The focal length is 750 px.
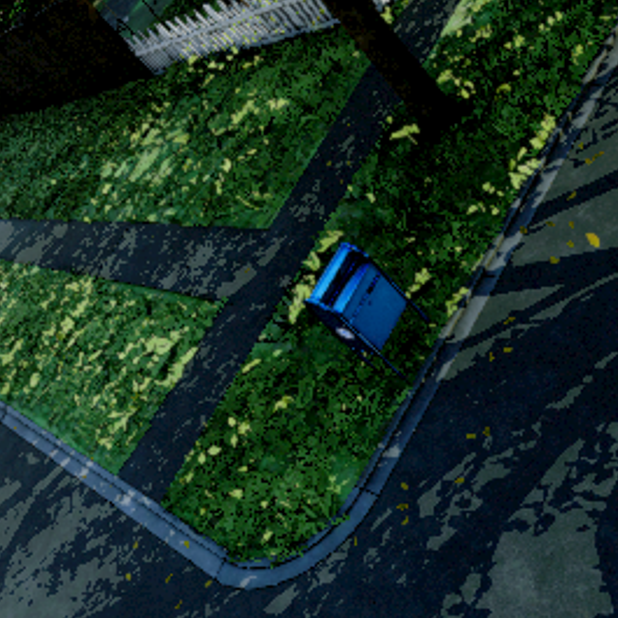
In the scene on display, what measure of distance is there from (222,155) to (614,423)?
9288 millimetres

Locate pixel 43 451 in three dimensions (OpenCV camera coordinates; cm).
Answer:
(-416, 229, 1168)

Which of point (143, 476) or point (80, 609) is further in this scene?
point (143, 476)

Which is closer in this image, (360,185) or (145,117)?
(360,185)

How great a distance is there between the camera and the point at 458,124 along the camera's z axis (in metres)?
9.15

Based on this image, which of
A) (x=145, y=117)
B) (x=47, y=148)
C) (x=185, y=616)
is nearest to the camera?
(x=185, y=616)

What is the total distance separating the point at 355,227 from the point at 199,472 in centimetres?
359

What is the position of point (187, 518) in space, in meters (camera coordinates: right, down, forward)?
(-1.37, 2.42, 8.33)

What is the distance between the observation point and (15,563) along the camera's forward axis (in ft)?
33.6

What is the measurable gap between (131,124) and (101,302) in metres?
5.47

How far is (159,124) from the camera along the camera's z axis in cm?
1626

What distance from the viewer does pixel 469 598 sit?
5.53m

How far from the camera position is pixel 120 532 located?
9043mm

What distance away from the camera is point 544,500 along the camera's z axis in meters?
5.64

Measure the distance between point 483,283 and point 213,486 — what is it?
3.70 metres

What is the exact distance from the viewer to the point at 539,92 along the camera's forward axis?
28.4 feet

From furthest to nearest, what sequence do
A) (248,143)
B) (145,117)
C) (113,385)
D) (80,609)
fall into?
(145,117)
(248,143)
(113,385)
(80,609)

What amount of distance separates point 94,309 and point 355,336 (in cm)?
752

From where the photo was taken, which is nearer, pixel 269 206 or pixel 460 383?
pixel 460 383

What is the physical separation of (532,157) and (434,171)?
1219 millimetres

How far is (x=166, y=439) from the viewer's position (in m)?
9.54

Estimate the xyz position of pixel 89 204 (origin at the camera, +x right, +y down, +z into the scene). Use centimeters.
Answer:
(-468, -215, 1659)

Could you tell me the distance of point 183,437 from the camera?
9327 mm
